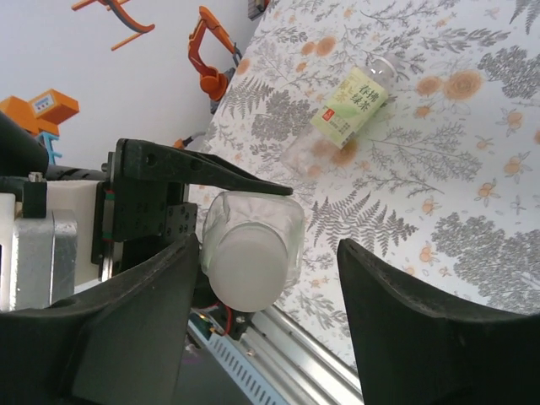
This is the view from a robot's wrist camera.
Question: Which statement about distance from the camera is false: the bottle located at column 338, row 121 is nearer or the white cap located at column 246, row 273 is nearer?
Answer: The bottle is nearer

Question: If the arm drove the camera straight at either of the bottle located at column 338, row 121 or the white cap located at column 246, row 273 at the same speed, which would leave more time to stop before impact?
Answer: The bottle

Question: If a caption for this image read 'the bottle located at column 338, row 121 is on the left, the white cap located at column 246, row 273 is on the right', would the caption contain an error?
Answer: Yes

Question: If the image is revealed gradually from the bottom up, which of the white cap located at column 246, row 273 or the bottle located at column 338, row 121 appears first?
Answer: The white cap

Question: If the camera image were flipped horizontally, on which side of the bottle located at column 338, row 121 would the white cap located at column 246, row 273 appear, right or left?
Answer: Right

